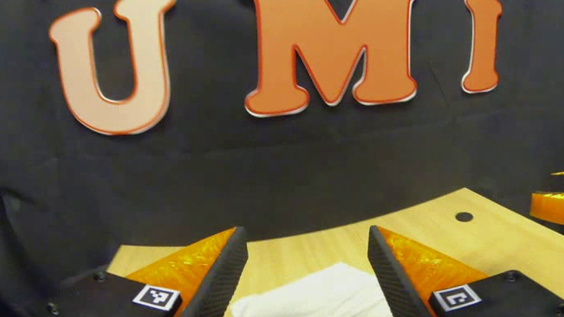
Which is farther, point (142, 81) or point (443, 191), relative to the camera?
point (443, 191)

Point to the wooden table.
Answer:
[504,244]

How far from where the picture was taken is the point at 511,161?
2.287ft

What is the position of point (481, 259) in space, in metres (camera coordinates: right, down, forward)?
(0.468, 0.312, 0.458)

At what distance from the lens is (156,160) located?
0.526 meters

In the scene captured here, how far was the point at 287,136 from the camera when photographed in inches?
21.08

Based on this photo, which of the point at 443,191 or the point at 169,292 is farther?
the point at 443,191

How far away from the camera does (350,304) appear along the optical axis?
17.70 inches

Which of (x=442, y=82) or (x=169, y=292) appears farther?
(x=442, y=82)

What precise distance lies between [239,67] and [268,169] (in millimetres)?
249

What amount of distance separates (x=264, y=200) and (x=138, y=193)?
0.306 m

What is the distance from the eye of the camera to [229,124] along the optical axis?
0.508 m

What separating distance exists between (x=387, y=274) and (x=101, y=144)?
0.608 meters

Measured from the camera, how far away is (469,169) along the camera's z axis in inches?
26.04

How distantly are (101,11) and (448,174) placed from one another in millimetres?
1009

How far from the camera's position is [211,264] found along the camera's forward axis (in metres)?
0.108

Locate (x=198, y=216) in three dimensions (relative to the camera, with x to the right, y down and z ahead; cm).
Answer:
(-20.2, 16.4, 59.9)

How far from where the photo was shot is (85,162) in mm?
508
